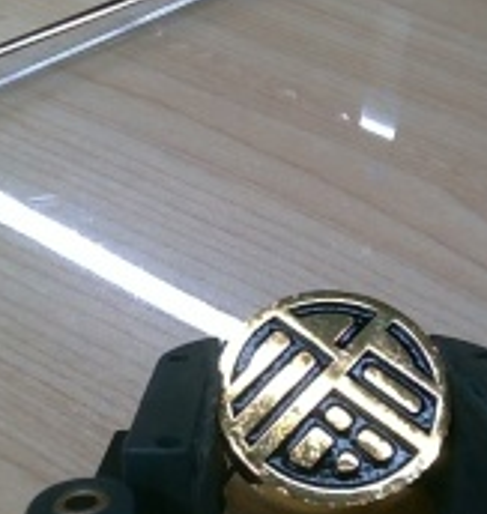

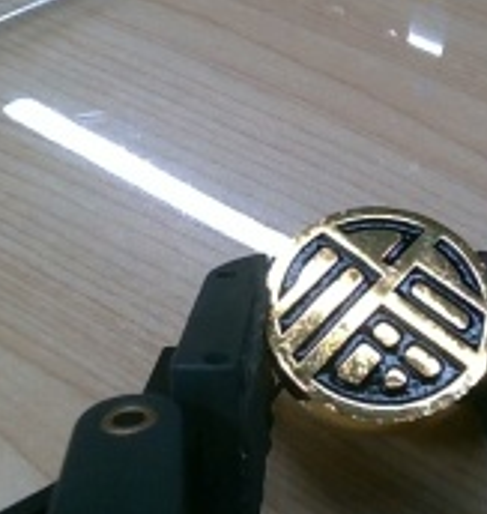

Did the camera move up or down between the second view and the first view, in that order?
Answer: Up
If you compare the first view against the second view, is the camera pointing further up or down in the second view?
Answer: Down
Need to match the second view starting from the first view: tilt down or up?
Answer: Down
